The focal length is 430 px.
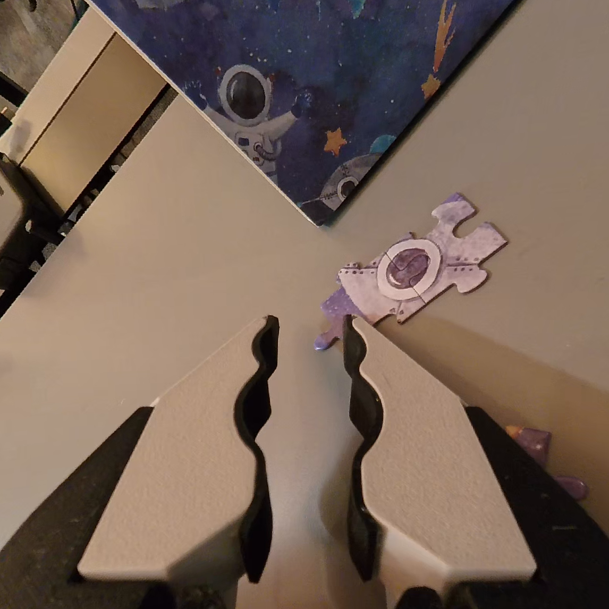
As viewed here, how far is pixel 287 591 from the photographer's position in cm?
13.2

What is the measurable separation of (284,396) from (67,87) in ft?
1.055

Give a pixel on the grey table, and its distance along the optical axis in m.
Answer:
(137, 357), 0.213 m

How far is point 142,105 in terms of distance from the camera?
0.293m

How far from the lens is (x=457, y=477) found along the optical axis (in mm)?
74

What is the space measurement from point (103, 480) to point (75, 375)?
181mm

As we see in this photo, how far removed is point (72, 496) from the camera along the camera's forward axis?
7.2cm

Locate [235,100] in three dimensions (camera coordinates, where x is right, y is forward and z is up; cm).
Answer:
(-2.2, 15.0, 6.3)

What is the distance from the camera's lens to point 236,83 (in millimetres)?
149

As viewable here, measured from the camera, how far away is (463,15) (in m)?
0.165

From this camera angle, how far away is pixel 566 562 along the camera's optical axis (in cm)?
5.8

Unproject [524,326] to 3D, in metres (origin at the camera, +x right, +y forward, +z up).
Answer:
(0.067, 0.128, -0.008)

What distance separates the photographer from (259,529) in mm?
65
